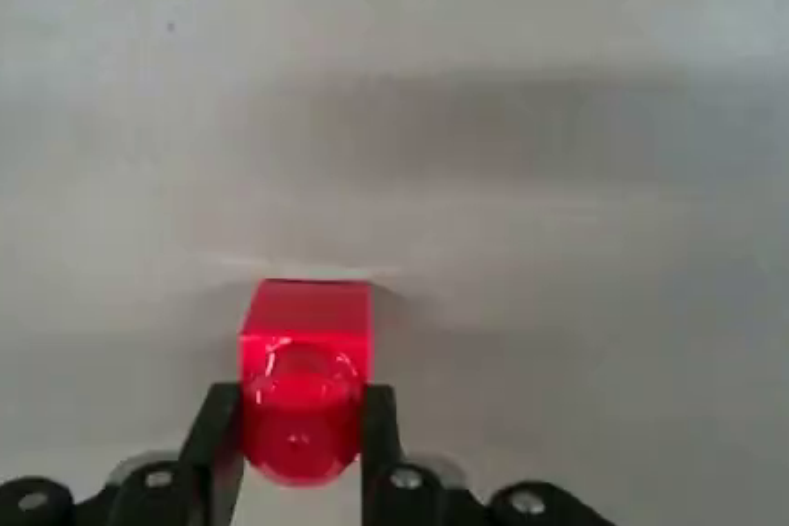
Input: How much jaw opening does the red block require?
(A) 4.8 centimeters
(B) 0.8 centimeters
(C) 2.7 centimeters
(D) 1.5 centimeters
Output: C
Input: Where along the depth axis is the red block, counting from the camera?
(A) 28.1 centimeters
(B) 5.2 centimeters
(C) 9.1 centimeters
(D) 16.0 centimeters
Output: D
